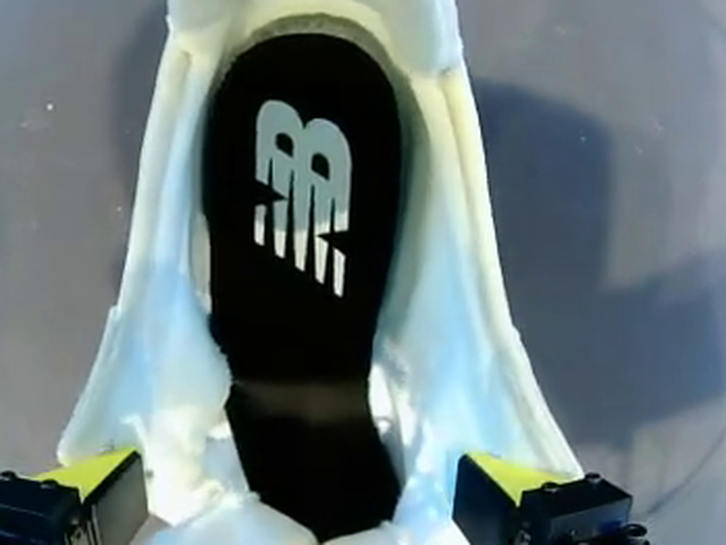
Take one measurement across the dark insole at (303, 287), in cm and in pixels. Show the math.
Real size ≈ 5.7 cm
Edges: (211, 287), (385, 287)
Size in the image = 385 - 211 = 174 px
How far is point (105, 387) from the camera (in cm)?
9.0
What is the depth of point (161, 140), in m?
0.089
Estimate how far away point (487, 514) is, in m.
0.082
